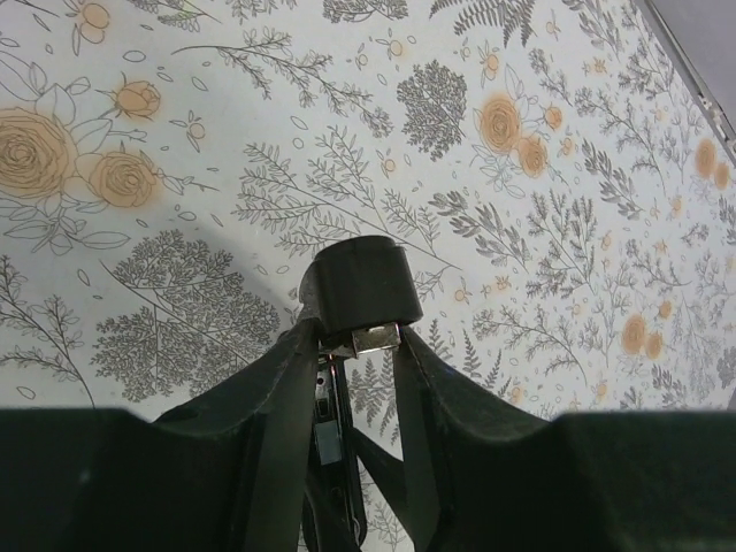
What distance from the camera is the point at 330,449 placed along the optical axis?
10.06 inches

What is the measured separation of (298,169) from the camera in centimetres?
25.9

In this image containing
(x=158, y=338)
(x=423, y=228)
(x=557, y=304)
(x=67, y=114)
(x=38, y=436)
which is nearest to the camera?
(x=38, y=436)

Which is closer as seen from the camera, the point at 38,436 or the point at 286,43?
the point at 38,436

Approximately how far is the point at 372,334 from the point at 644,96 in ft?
1.353

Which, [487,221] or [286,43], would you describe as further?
[487,221]

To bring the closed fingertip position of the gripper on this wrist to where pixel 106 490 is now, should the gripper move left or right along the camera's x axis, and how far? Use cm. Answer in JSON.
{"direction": "left", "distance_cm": 1.6}

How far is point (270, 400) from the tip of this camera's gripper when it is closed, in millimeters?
68

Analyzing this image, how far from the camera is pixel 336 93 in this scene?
265 millimetres

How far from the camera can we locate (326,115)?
0.863ft

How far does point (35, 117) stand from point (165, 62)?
0.064m

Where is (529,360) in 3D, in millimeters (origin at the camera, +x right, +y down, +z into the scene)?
(141, 66, 372)

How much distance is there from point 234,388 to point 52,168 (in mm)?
178

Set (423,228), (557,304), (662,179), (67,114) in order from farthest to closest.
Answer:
1. (662,179)
2. (557,304)
3. (423,228)
4. (67,114)

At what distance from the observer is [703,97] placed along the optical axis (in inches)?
17.66

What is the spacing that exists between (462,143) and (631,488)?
12.10 inches

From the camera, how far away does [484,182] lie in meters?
0.326

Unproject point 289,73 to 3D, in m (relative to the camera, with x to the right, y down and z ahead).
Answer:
(-0.039, -0.115, 0.250)

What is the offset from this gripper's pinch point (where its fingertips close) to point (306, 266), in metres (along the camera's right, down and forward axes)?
(-0.030, -0.026, 0.120)

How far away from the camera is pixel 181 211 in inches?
9.14

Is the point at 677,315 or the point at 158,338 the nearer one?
the point at 158,338

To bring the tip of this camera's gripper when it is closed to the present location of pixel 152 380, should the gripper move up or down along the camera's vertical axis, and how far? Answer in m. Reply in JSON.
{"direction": "down", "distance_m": 0.034}

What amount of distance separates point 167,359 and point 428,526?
0.202m

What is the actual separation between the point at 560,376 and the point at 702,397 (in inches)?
10.47

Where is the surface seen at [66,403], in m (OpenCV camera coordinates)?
(-0.143, 0.060, 0.218)

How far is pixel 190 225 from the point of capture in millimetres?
235

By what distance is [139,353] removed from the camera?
0.231 meters
